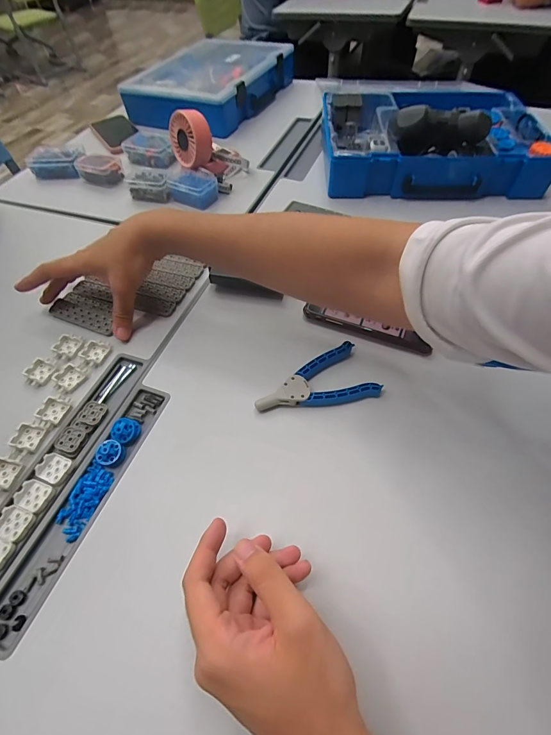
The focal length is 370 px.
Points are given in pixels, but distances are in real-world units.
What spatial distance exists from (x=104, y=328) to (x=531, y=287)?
0.434m

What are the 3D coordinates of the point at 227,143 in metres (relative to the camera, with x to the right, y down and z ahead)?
(-0.098, -0.457, 0.753)

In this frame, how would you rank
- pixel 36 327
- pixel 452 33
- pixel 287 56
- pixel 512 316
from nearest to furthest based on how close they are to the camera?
pixel 512 316, pixel 36 327, pixel 287 56, pixel 452 33

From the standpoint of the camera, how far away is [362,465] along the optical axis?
0.360 meters

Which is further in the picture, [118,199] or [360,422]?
[118,199]

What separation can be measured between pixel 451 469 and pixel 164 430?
28.8 cm

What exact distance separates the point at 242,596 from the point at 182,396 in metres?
0.202

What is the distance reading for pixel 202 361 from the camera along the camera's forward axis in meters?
0.421

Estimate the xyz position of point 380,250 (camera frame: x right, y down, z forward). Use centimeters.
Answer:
(9.0, -10.0, 31.5)

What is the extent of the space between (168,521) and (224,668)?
14.1 cm

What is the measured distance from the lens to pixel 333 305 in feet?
1.210

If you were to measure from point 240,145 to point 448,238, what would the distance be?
649mm

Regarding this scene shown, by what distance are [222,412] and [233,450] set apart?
0.045 metres

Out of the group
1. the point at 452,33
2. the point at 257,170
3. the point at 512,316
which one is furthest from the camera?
the point at 452,33

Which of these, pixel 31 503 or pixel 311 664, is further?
pixel 31 503

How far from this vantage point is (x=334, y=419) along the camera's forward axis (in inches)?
15.06

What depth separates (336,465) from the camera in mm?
359

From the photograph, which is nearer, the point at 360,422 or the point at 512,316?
the point at 512,316

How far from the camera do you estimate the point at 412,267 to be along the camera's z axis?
0.951 feet

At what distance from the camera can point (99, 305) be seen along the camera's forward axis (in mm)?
482

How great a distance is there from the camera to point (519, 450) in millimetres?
358

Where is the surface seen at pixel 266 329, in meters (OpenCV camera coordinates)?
(-0.011, -0.047, 0.457)

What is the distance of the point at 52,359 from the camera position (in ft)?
1.405
